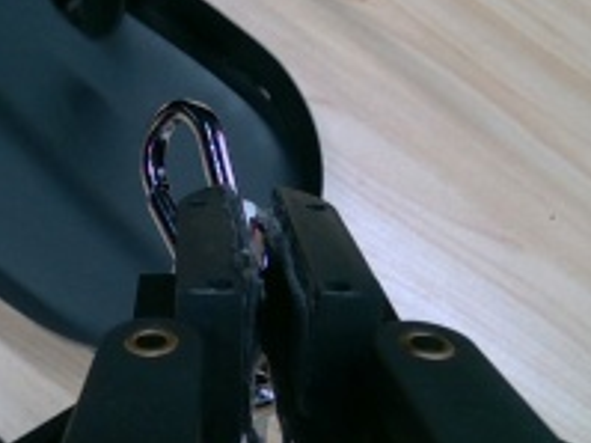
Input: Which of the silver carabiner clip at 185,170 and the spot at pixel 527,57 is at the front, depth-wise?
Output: The silver carabiner clip at 185,170.
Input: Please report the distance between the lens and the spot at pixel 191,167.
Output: 29.0cm.
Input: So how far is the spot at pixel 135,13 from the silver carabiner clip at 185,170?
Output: 8.2cm.
